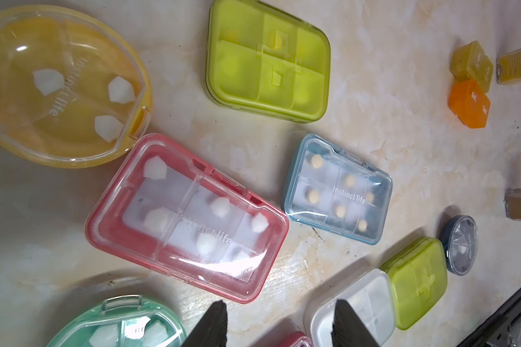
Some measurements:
### If the robot exchanged the positions of the pink pillbox at pixel (x=189, y=217) and the yellow round pillbox at pixel (x=53, y=85), would the yellow round pillbox at pixel (x=53, y=85) appear on the left or right of the pink pillbox at pixel (x=189, y=217)?
right

### Imagine looking back at the camera from the far side of the scene. Would the pink pillbox at pixel (x=189, y=217) be on your left or right compared to the yellow round pillbox at pixel (x=53, y=85)?
left

